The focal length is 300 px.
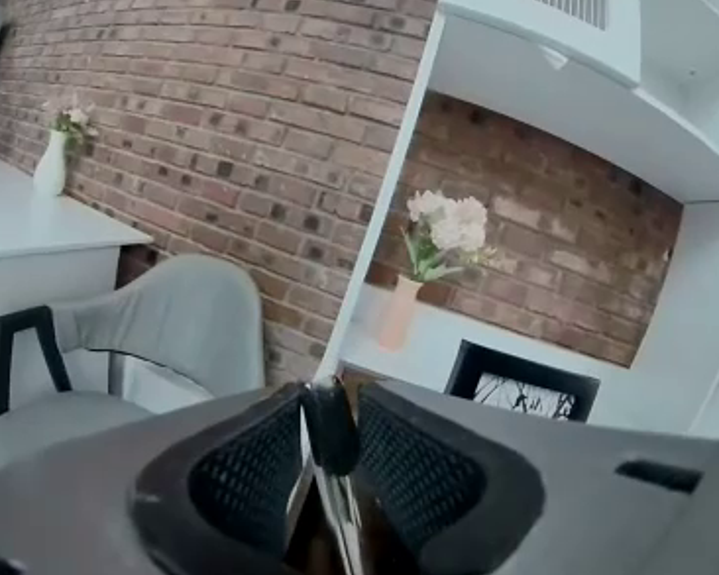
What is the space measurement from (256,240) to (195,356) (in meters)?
0.30

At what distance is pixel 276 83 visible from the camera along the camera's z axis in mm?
597

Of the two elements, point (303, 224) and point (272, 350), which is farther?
point (272, 350)

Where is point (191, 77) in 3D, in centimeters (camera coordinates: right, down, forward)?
(-45.3, -56.3, 60.4)

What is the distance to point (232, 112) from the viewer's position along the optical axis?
2.038 ft

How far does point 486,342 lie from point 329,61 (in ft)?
2.40

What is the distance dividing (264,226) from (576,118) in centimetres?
69.8

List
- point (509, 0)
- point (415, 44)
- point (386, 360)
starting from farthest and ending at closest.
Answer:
point (415, 44)
point (386, 360)
point (509, 0)

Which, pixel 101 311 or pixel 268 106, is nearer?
pixel 101 311

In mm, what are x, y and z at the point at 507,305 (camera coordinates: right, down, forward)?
(348, 48, 676)

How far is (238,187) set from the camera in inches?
26.12

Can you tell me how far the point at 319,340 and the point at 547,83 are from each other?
0.70m

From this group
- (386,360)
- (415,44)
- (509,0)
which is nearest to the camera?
(509,0)

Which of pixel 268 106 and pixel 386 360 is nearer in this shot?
pixel 386 360

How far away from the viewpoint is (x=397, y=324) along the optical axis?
0.54 metres

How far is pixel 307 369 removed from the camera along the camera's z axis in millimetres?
750

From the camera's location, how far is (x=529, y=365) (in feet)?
0.62

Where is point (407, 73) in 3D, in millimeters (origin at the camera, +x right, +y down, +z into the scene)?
(121, -486, 573)

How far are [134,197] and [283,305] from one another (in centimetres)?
55.1

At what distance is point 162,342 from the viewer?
583 millimetres

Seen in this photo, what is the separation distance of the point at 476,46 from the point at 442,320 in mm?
499

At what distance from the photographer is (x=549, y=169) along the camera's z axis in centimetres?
59.8

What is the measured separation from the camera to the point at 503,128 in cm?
58.5
